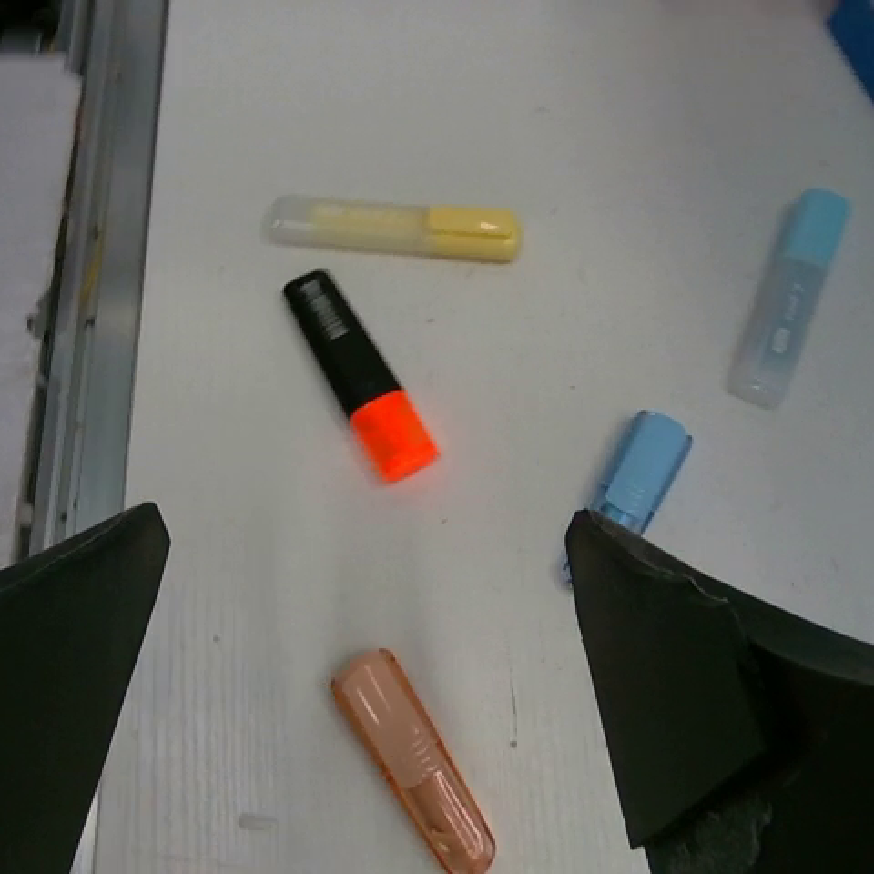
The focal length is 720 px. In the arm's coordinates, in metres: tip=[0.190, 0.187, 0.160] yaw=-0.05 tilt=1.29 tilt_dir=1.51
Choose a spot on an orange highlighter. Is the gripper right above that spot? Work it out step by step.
Orange highlighter: pixel (376, 696)
Where the gripper would land: (363, 631)
Gap right in the image ≈ 0.004 m
Gap up in the image ≈ -0.025 m
Image right, in the arm's axes = (cos(yaw), sin(yaw)) = (cos(-0.05), sin(-0.05)) = (0.999, -0.050)
Image up, in the arm's axes = (-sin(yaw), cos(yaw)) = (0.050, 0.999)
Move = gap right × image right + gap up × image up = 0.004 × (0.999, -0.050) + (-0.025) × (0.050, 0.999) = (0.003, -0.025) m
Target = tip + move = (0.190, 0.187) + (0.003, -0.025) = (0.193, 0.162) m
Distance to move = √(0.003² + (-0.025)²) = 0.025 m
Lined up (within 0.02 m)? 0.025 ≥ 0.02, so no
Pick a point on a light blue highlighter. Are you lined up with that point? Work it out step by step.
Light blue highlighter: pixel (783, 310)
Where the gripper would land: (363, 631)
Gap right in the image ≈ 0.188 m
Gap up in the image ≈ 0.143 m
Image right, in the arm's axes = (cos(yaw), sin(yaw)) = (cos(-0.05), sin(-0.05)) = (0.999, -0.050)
Image up, in the arm's axes = (-sin(yaw), cos(yaw)) = (0.050, 0.999)
Move = gap right × image right + gap up × image up = 0.188 × (0.999, -0.050) + 0.143 × (0.050, 0.999) = (0.195, 0.133) m
Target = tip + move = (0.190, 0.187) + (0.195, 0.133) = (0.385, 0.320) m
Distance to move = √(0.195² + 0.133²) = 0.236 m
Lined up (within 0.02 m)? 0.236 ≥ 0.02, so no
